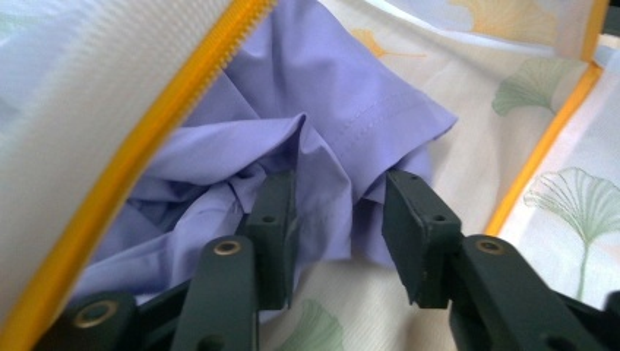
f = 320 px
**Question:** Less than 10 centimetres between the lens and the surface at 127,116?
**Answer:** yes

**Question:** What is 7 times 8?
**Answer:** 7 times 8 is 56.

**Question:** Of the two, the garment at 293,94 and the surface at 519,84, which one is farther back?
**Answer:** the surface at 519,84

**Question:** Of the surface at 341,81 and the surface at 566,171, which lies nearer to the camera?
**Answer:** the surface at 341,81

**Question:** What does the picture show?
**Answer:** A dark two-fingered gripper is at a crumpled purple cloth on pale leaf-patterned fabric with yellow-orange trim.

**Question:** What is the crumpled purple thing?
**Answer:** A piece of fabric

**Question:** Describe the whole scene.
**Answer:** A crumpled purple cloth lies between the dark fingers of a gripper. Around it is pale fabric printed with green and yellow ginkgo leaves and trimmed in yellow-orange. A white mesh-like panel with a yellow edge crosses the left side.

